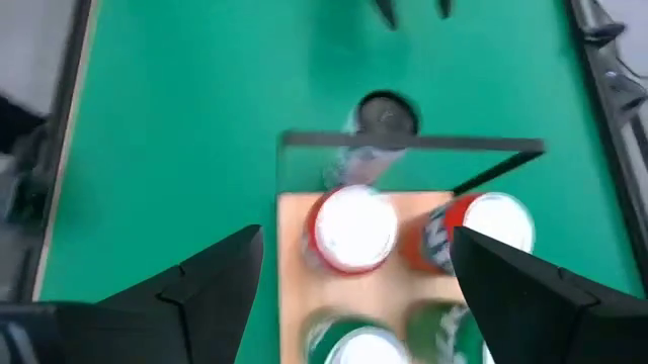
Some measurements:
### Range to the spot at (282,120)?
0.413 m

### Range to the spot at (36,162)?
0.322 m

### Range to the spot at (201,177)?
0.378 m

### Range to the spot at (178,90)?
0.403 m

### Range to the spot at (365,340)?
0.200 m

